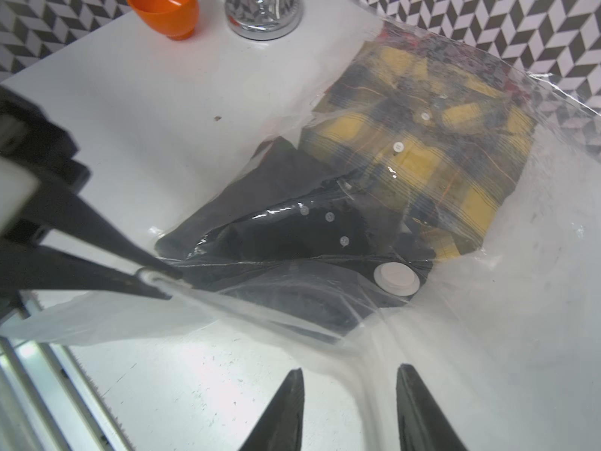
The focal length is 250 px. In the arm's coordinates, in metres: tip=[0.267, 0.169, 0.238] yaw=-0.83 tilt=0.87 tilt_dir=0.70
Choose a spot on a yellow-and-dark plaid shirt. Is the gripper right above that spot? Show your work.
Yellow-and-dark plaid shirt: pixel (422, 124)
Spot straight below the gripper: (315, 355)
Error right in the picture ≈ 0.138 m
Error up in the picture ≈ 0.263 m
Picture right, in the arm's axes = (cos(yaw), sin(yaw)) = (cos(-0.83), sin(-0.83)) = (0.675, -0.738)
Picture up, in the arm's axes = (-sin(yaw), cos(yaw)) = (0.738, 0.675)
Move = error right × picture right + error up × picture up = 0.138 × (0.675, -0.738) + 0.263 × (0.738, 0.675) = (0.287, 0.076) m
Target = tip + move = (0.267, 0.169) + (0.287, 0.076) = (0.554, 0.245) m
Distance to move = √(0.287² + 0.076²) = 0.297 m
Lined up (within 0.02 m)? 0.297 ≥ 0.02, so no
